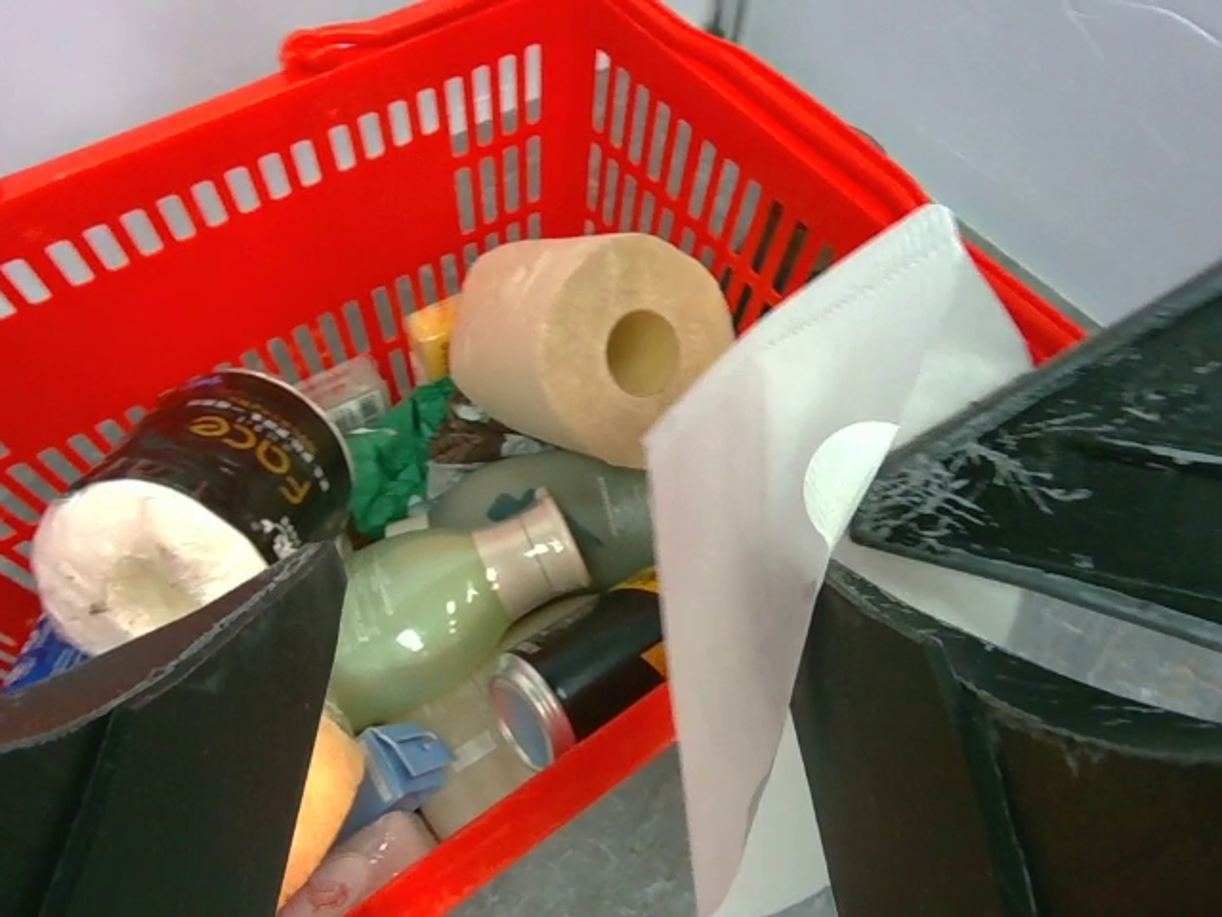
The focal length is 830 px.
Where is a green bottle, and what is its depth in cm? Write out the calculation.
Pixel: (443, 583)
Edges: (410, 531), (477, 670)
Size in the image = √((477 - 410)² + (670 - 531)²) = 154 px
Real size ≈ 7.3 cm
Depth = focal length × real size / size in the image = 830 × 7.3 / 154 = 39.3 cm
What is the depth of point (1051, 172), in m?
0.621
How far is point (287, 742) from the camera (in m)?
0.118
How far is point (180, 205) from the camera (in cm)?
36.9
